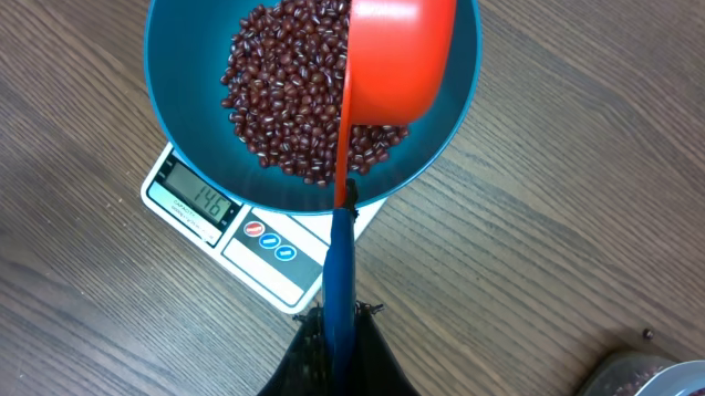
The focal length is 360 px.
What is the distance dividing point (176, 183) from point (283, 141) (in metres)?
0.101

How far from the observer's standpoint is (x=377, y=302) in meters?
0.271

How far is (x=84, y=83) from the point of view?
0.284 m

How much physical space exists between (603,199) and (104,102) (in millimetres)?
392

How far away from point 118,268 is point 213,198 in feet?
0.335

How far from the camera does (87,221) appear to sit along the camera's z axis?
0.926ft

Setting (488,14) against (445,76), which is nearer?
(445,76)

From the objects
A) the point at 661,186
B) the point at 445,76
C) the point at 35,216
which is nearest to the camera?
the point at 445,76

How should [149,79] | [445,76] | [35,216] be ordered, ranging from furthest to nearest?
[35,216] → [445,76] → [149,79]

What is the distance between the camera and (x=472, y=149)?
0.269m

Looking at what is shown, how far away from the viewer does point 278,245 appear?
25.6cm

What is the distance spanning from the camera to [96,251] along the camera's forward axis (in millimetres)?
281

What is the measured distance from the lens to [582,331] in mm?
263

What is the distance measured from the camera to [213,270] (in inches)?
10.91

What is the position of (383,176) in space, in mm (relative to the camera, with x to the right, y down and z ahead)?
(18, -13, 210)

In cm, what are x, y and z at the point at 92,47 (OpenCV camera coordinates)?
(-21.0, -12.2, 28.4)

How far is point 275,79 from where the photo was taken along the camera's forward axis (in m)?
0.218

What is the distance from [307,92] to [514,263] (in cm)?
19.2

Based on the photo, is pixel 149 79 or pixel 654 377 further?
pixel 654 377

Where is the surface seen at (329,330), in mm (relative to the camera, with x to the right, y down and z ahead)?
(-5, 28, 75)

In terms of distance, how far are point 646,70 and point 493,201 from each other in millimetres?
148

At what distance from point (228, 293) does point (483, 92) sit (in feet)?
0.810

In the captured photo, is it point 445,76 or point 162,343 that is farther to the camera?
point 162,343
